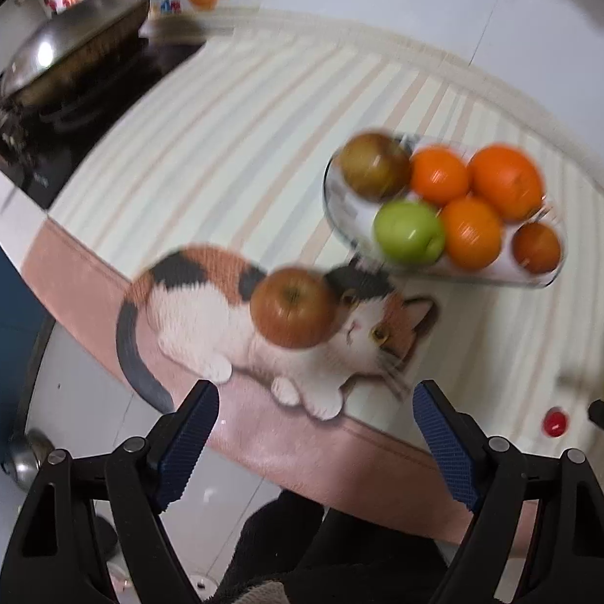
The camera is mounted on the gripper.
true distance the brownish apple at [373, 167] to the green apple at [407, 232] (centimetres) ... 6.3
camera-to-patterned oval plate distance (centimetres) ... 24.6
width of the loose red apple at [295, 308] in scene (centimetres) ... 5.9
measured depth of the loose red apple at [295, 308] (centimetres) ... 19.1
